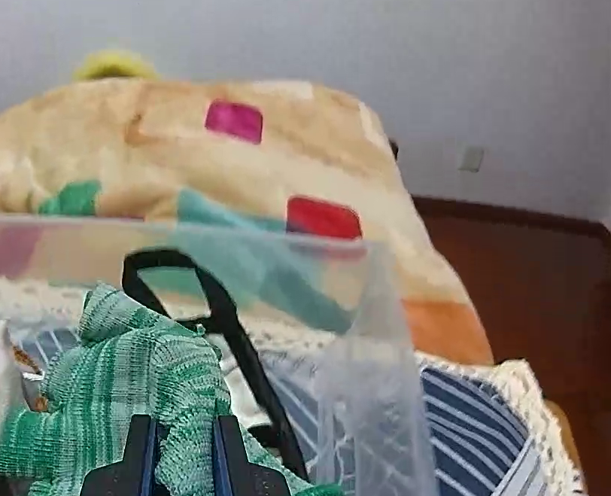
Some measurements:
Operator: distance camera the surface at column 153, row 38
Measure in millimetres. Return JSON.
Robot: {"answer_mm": 1284}
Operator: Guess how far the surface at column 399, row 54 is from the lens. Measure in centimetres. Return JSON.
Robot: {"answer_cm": 143.9}
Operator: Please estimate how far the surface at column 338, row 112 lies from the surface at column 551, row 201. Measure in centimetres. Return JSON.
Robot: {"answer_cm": 150.6}
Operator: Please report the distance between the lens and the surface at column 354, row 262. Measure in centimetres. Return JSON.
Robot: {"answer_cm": 20.6}
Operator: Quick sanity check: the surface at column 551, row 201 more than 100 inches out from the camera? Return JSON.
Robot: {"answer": false}
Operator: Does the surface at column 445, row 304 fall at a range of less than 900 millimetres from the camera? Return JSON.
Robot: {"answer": true}
